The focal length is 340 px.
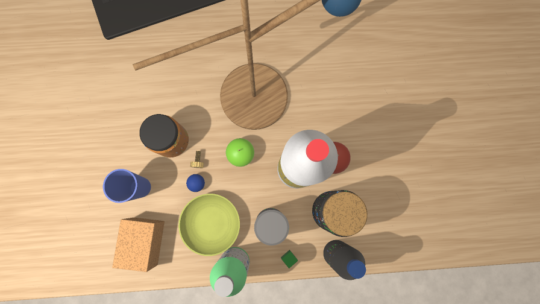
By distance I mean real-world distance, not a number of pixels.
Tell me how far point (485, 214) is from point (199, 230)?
0.645m

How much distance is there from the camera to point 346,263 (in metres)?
0.595

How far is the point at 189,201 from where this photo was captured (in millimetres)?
717

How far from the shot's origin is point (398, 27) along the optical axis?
32.11 inches

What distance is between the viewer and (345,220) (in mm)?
617

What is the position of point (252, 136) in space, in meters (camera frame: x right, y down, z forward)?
(-0.040, -0.037, 0.774)

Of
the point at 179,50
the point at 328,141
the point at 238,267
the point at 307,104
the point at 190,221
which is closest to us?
the point at 179,50

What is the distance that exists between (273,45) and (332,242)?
1.557 ft

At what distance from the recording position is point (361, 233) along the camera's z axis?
748mm

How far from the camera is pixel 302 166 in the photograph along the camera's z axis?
1.631ft

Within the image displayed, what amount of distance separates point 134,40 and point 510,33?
2.986ft

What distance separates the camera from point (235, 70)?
2.558 ft

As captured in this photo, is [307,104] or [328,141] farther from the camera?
[307,104]

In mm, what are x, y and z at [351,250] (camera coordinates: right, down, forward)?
(150, 182, 620)

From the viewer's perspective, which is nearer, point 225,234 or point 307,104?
point 225,234

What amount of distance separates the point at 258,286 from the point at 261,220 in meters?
0.788

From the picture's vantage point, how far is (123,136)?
769 mm

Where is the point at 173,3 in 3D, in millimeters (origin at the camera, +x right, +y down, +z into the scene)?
(-232, -356, 802)

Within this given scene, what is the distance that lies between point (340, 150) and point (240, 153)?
21.2cm

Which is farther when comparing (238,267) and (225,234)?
(225,234)

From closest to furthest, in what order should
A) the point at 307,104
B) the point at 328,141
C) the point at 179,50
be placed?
1. the point at 179,50
2. the point at 328,141
3. the point at 307,104

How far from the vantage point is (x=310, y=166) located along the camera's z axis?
48.9cm

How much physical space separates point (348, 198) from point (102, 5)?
28.36 inches
